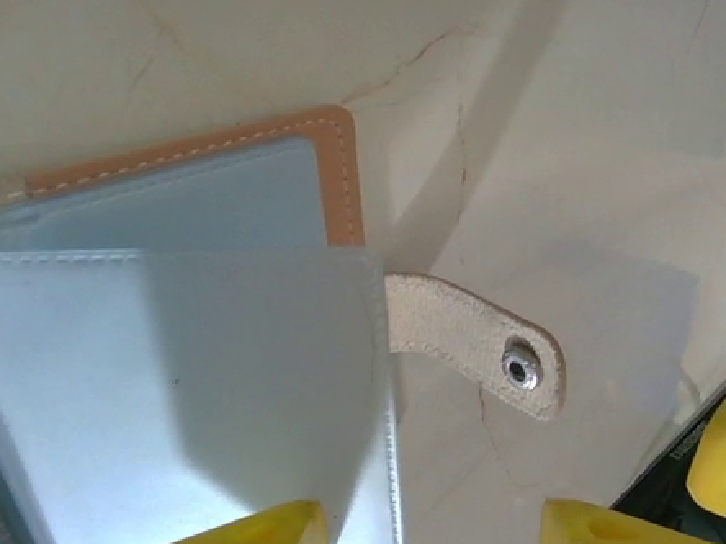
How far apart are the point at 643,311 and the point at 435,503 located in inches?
5.27

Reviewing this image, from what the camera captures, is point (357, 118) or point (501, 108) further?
point (501, 108)

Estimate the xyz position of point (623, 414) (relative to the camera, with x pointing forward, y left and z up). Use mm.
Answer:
(292, -123, -67)

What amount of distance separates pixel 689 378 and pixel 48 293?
340 mm

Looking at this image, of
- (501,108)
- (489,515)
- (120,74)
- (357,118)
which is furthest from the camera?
(489,515)

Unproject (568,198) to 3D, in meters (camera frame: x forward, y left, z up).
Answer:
(0.203, -0.066, 0.024)

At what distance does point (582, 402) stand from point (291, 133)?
184 millimetres

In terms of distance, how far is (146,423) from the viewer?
0.370 feet

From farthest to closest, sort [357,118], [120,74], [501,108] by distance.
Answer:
[501,108] > [357,118] > [120,74]

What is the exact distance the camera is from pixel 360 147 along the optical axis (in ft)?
0.463

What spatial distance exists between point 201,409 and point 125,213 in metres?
0.036

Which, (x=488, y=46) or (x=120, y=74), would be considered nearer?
(x=120, y=74)

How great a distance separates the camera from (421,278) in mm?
151

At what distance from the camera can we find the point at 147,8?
10.5 cm

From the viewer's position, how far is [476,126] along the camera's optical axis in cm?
16.4

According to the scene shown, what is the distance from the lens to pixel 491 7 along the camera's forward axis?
0.154m

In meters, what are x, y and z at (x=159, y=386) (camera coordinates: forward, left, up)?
(0.111, 0.034, -0.019)

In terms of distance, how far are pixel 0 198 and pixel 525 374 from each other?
0.099 meters

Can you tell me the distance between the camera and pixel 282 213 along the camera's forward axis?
0.131m

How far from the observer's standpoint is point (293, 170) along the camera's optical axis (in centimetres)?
13.0

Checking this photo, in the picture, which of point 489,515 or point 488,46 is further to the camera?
point 489,515

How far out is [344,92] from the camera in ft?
0.439

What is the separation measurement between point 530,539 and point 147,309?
21.7cm
